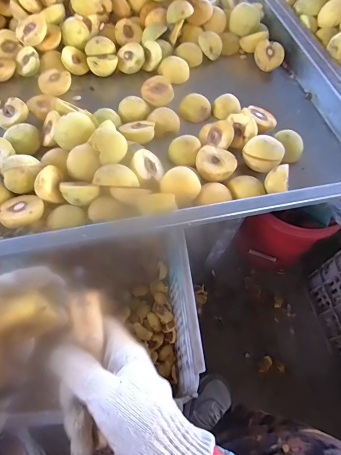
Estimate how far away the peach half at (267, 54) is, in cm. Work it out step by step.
Edge pixels: (267, 39), (267, 72)
Actual size ≈ 7.1 cm
Size in the image = 72 − 39 = 33 px
Focal length ≈ 310 px
Depth = focal length × actual size ÷ size in the image = 310 × 7.1 ÷ 33 = 66.7 cm
